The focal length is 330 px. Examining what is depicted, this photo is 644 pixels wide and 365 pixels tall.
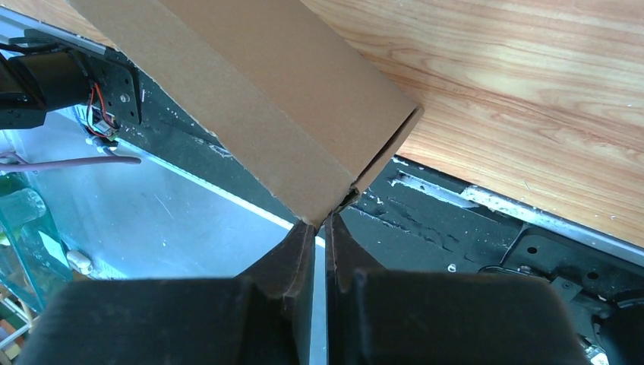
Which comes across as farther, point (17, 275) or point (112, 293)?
point (17, 275)

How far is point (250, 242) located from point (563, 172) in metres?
0.323

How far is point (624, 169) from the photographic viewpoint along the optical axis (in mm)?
201

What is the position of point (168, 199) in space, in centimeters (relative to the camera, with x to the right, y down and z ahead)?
(-20.9, 2.6, 45.1)

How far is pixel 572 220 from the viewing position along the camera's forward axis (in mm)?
228

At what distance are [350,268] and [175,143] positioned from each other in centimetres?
35.9

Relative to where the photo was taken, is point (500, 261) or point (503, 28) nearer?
point (503, 28)

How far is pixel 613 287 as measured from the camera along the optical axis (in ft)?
0.737

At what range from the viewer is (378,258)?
0.319 meters

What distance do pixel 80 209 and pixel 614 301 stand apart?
76.6cm

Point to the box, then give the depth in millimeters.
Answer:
(266, 99), 138 millimeters

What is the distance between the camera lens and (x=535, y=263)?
0.243 metres

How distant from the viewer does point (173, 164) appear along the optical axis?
1.338 ft

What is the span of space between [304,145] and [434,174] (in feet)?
0.515

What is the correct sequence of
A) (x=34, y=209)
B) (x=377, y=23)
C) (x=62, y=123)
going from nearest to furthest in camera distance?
1. (x=377, y=23)
2. (x=62, y=123)
3. (x=34, y=209)

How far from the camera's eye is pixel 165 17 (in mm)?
138

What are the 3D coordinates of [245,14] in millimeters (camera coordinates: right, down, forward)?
(-41, -93, 182)

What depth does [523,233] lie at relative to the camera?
0.795ft
